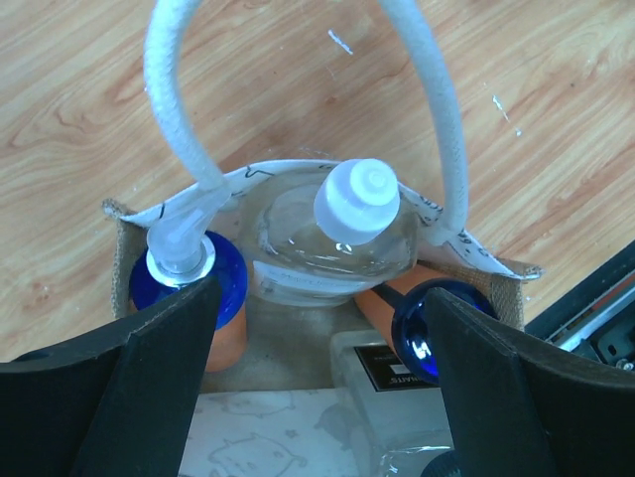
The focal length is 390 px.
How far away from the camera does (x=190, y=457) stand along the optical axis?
224mm

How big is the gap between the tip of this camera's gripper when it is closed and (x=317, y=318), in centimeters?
18.4

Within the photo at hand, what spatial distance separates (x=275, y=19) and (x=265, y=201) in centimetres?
20.6

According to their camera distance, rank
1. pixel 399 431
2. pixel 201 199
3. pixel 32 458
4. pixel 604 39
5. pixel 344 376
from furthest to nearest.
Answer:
1. pixel 604 39
2. pixel 344 376
3. pixel 399 431
4. pixel 201 199
5. pixel 32 458

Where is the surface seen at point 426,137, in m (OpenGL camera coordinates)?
(0.086, 0.088, -0.326)

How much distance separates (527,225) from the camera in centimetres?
34.1

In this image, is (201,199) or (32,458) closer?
(32,458)

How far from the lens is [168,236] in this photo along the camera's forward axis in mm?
152

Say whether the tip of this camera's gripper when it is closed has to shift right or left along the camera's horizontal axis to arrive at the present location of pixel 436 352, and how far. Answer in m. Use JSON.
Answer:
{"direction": "right", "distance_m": 0.040}

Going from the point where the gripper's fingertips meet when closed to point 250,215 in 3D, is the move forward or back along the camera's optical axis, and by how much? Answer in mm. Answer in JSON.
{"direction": "forward", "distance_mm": 28}

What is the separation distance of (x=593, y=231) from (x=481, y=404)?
332mm

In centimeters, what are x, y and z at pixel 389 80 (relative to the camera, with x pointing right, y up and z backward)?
(5.4, 13.3, -31.9)

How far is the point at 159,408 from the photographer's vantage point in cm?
9.7

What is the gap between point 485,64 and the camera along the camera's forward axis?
0.326 metres

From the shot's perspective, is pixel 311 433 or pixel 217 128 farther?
pixel 217 128

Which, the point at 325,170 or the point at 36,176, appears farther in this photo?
the point at 36,176

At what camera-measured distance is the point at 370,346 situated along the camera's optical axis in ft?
0.949

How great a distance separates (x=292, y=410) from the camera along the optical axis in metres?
0.295

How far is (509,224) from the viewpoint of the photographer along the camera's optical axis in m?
0.339

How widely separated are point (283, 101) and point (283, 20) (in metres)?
0.064

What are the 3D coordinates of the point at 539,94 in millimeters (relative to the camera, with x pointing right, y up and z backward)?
(188, 128, -333)

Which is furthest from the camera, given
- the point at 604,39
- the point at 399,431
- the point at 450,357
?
the point at 604,39

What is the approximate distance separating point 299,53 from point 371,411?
10.50 inches

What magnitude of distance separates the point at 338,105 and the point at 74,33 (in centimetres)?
20.8

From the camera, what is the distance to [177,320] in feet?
0.351

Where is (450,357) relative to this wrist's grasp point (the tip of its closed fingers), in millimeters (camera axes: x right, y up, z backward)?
(39, -16, 32)

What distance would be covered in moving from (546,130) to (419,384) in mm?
254
